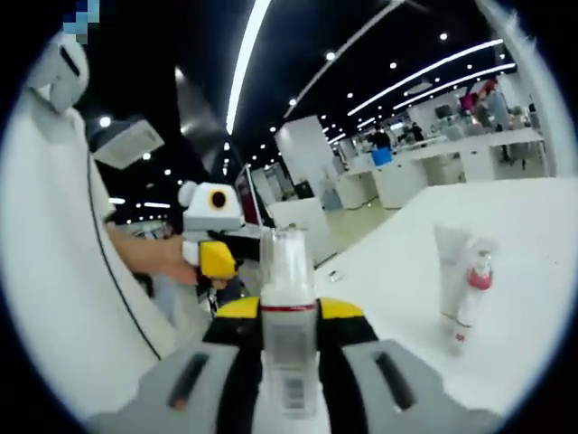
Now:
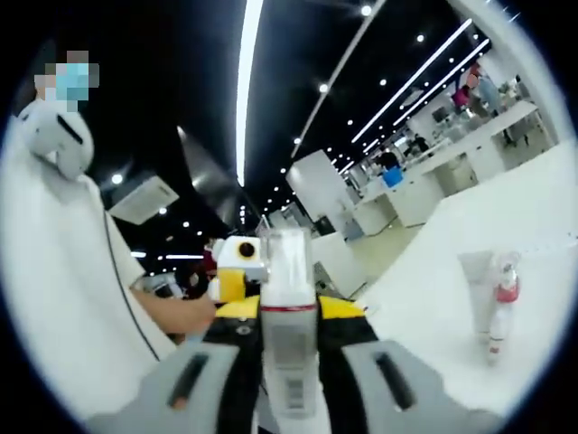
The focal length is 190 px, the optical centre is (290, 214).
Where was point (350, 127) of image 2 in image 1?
[349, 100]
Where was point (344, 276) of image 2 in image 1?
[317, 242]
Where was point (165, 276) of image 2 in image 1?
[142, 224]
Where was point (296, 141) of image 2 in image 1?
[292, 102]
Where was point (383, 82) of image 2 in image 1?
[393, 65]
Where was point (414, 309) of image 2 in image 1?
[380, 282]
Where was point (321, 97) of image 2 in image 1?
[327, 64]
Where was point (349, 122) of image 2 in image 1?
[349, 95]
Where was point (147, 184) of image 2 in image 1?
[134, 128]
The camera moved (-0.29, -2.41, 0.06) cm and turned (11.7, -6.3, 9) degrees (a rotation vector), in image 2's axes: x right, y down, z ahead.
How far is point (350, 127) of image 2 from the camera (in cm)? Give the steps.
Match in image 1: (349, 100)
Lens distortion: too large to triangulate
Depth ~ 460.2 cm
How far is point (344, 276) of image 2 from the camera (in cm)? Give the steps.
Match in image 1: (317, 242)
Lens distortion: small
Without the rotation = (317, 242) rotated by (-11.7, 6.3, -9) degrees = (348, 278)
Parallax in x = 348 - 344 = 4 px, too small to triangulate
Depth ~ 201.2 cm
